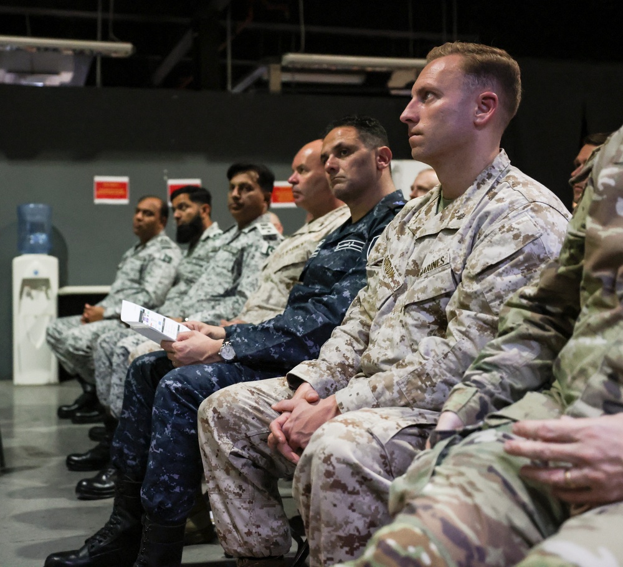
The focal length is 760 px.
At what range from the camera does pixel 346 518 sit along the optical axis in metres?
1.49

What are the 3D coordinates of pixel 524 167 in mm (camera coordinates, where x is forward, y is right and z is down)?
(6848, 1919, -1042)

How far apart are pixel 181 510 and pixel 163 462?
15cm

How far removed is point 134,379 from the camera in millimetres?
2605

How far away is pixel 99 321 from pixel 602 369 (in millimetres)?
4238

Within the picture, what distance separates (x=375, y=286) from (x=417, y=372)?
1.47ft

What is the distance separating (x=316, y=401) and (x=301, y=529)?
97 centimetres

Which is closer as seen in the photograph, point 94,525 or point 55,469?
point 94,525

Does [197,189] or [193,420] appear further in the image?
[197,189]

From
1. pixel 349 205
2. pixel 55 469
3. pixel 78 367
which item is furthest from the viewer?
pixel 78 367

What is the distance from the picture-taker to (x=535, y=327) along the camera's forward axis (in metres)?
1.39

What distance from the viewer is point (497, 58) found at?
1878 mm

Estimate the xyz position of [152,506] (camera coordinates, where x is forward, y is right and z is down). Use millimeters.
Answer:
(2109, -442, 619)

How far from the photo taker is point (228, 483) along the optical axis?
197 centimetres

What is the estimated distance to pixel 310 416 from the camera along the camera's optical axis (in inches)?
68.9

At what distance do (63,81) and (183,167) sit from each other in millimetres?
1847

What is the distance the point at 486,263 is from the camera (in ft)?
5.24

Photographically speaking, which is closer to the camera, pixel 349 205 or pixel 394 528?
pixel 394 528

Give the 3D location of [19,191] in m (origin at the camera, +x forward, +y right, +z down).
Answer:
(6.95, -2.68, -0.84)

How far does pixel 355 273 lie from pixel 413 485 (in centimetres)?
119

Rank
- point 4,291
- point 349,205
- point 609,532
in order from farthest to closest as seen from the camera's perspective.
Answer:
1. point 4,291
2. point 349,205
3. point 609,532

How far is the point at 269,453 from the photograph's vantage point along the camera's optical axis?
6.62 ft

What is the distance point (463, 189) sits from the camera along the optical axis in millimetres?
1876
